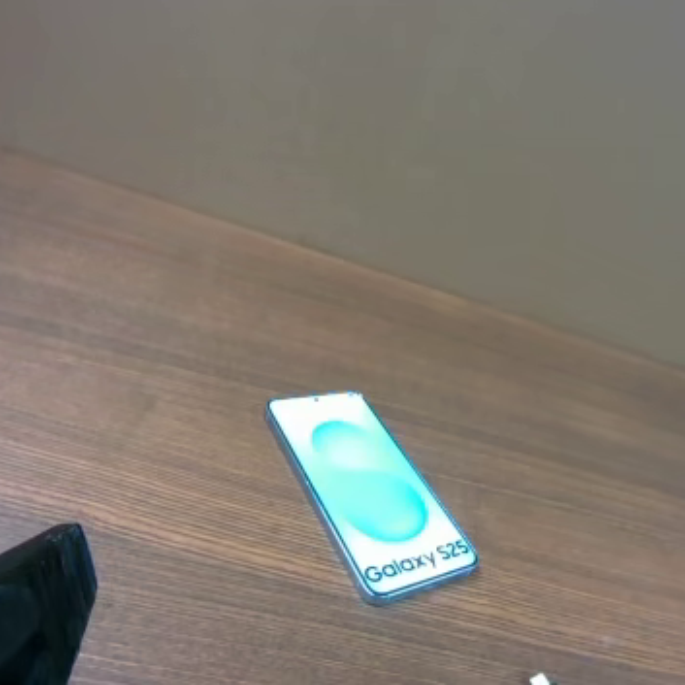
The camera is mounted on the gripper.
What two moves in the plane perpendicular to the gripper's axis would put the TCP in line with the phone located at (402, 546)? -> left: 0.1 in, down: 6.6 in
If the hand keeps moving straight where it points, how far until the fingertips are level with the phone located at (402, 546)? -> 6.9 in
